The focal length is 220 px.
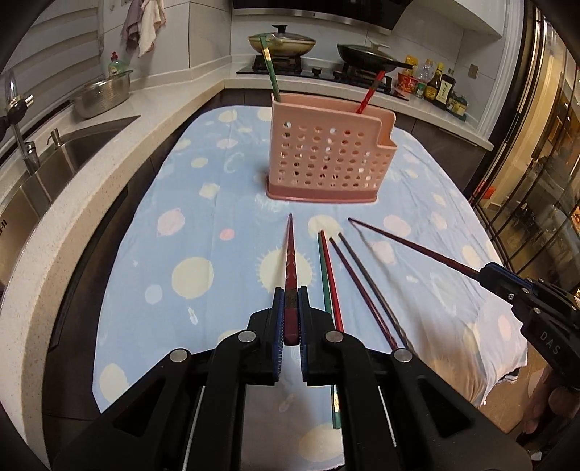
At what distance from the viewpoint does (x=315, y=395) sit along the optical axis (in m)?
0.169

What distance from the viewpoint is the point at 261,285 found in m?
0.240

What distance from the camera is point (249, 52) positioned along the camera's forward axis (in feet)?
3.229

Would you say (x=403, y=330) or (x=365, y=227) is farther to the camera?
(x=365, y=227)

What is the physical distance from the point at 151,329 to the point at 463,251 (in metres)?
0.476

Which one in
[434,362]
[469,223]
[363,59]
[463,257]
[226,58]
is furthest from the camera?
[226,58]

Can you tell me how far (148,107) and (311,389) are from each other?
696mm

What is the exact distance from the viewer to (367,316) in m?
0.228

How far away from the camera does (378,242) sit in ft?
0.978

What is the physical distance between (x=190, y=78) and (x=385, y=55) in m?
0.867

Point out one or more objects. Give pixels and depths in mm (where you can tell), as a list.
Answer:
- dark red chopstick [290, 253]
- pink holder [328, 159]: 284 mm
- cloth [163, 253]: 247 mm

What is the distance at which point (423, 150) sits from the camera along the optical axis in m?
0.551

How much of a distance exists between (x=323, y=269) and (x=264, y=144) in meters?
0.299

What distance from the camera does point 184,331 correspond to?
0.637 ft

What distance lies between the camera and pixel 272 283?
24.4 centimetres

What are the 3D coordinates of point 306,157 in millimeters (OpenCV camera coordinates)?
(20, -101, 278)

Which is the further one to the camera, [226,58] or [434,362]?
[226,58]

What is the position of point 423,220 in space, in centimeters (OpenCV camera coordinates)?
(23.4, -2.6, 34.2)
